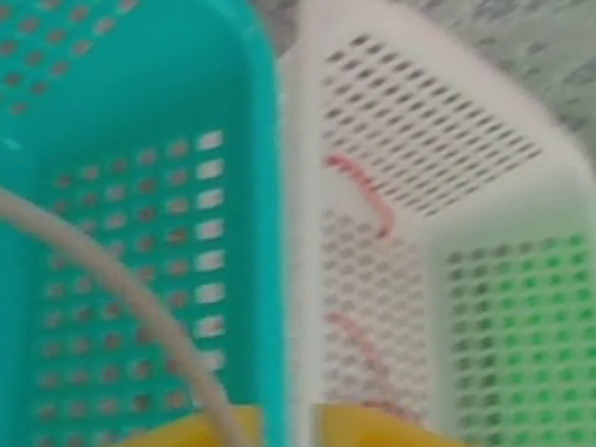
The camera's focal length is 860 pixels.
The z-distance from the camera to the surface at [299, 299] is 11 inches.
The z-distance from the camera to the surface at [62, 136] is 13 inches.
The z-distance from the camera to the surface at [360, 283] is 18 inches.
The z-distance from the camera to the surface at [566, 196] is 19 inches.
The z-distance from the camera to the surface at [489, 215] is 20 inches.
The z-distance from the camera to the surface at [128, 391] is 11 inches.
